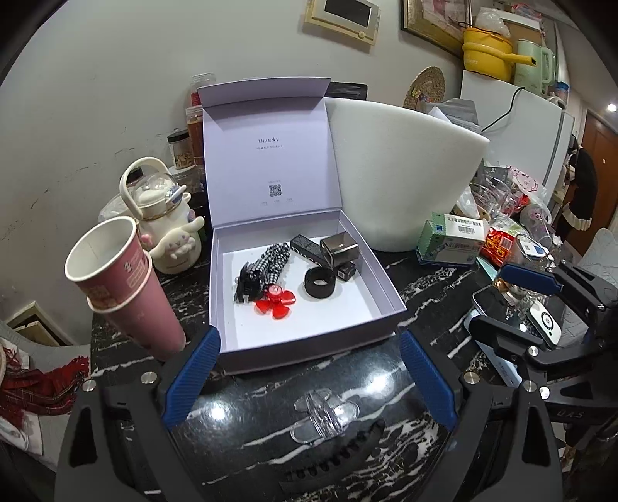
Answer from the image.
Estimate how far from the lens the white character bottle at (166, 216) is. 29.2 cm
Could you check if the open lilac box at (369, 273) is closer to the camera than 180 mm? no
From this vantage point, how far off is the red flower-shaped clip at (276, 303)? 31.8 cm
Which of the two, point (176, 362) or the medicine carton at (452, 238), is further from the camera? the medicine carton at (452, 238)
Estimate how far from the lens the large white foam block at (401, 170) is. 32.0 cm
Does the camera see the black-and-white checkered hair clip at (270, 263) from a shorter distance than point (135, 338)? no
